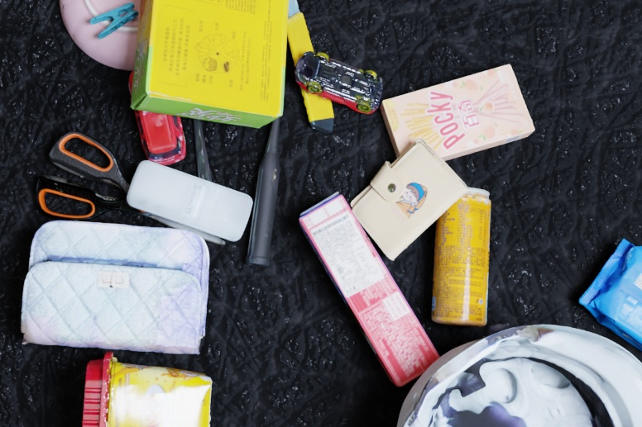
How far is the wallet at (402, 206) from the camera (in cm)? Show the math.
Opposite edges: (367, 233), (445, 161)
Physical size ≈ 11.6 cm
Size in the image = √((445 - 367)² + (233 - 161)²) = 106 px
Focal length ≈ 760 px
Depth = focal length · physical size / size in the image = 760 · 11.6 / 106 = 83.2 cm
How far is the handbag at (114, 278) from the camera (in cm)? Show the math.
Opposite edges: (23, 287), (208, 287)
Physical size ≈ 19.8 cm
Size in the image = 208 - 23 = 185 px
Depth = focal length · physical size / size in the image = 760 · 19.8 / 185 = 81.3 cm
